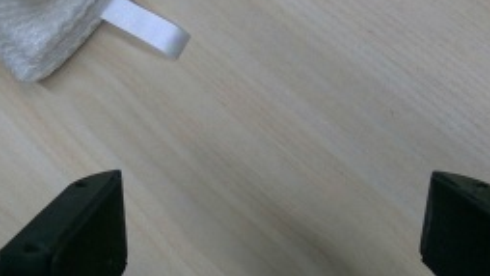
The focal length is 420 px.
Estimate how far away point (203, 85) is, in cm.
14.8
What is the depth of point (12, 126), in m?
0.16
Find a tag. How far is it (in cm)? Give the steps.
Pixel: (147, 27)
Edge pixels: (138, 38), (154, 11)
Size in pixels = √((154 - 138)² + (38 - 11)²) = 31 px
True size ≈ 1.1 cm
Distance from the camera = focal length × true size / size in pixels = 420 × 1.1 / 31 = 14.9 cm
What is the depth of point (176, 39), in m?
0.15
